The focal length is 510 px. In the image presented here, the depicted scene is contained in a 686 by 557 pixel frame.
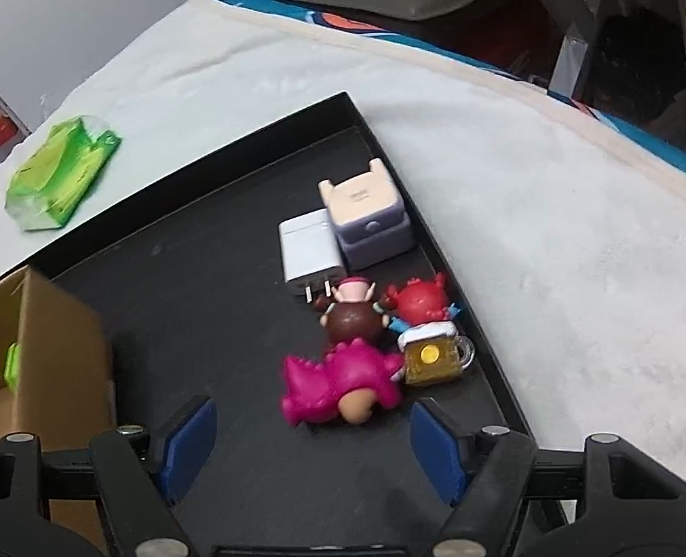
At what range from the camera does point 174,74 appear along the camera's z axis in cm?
55.9

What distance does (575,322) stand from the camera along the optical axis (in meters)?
0.253

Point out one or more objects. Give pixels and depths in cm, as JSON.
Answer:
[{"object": "tray", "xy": [197, 279], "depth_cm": 35.4}, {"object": "pink toy", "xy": [339, 380], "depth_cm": 25.2}, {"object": "white charger", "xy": [309, 248], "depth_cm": 31.4}, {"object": "lilac case", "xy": [366, 218], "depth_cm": 28.5}, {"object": "brass padlock", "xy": [434, 360], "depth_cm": 25.1}]

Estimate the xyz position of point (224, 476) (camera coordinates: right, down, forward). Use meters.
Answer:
(-0.067, 0.114, 0.268)

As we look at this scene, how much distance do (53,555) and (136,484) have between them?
23 millimetres

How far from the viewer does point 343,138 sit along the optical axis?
15.17 inches

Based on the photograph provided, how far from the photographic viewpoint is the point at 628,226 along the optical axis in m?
0.268

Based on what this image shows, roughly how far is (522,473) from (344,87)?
1.306ft

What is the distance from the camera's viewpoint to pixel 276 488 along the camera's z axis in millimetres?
256

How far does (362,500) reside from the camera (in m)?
0.241

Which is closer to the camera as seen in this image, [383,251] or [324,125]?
[383,251]

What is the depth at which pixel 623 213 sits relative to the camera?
27.2 centimetres

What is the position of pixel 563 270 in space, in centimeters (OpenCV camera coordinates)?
(12.7, -0.5, 27.0)

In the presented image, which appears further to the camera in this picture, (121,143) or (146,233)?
(121,143)

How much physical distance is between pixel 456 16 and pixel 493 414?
0.459 metres

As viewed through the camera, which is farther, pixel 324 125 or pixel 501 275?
pixel 324 125

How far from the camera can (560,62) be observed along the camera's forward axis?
0.626 meters

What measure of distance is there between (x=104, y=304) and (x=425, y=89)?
31.0cm
